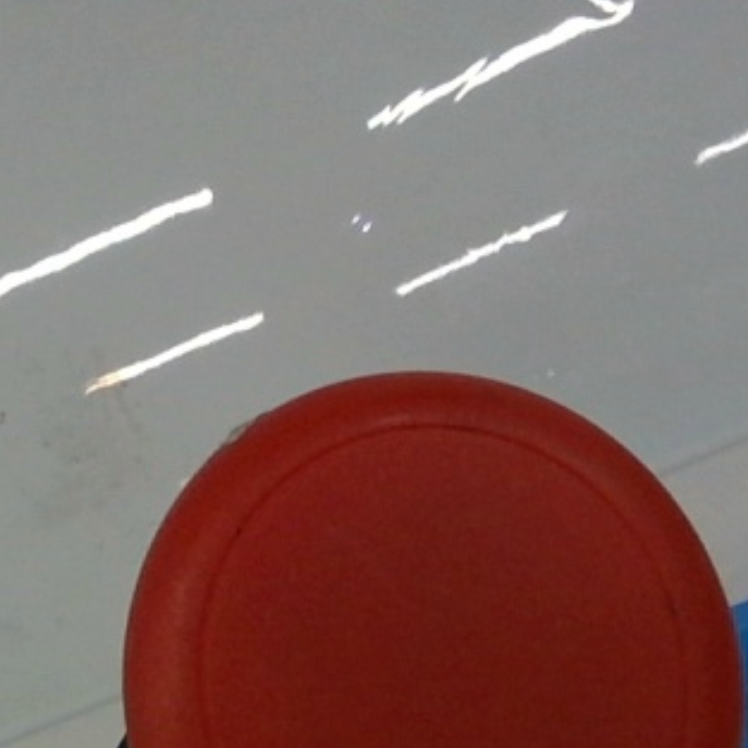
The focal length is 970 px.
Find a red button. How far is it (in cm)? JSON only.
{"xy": [436, 675], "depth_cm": 5.8}
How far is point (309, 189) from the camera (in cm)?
56.1
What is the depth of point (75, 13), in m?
0.557
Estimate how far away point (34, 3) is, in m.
0.558
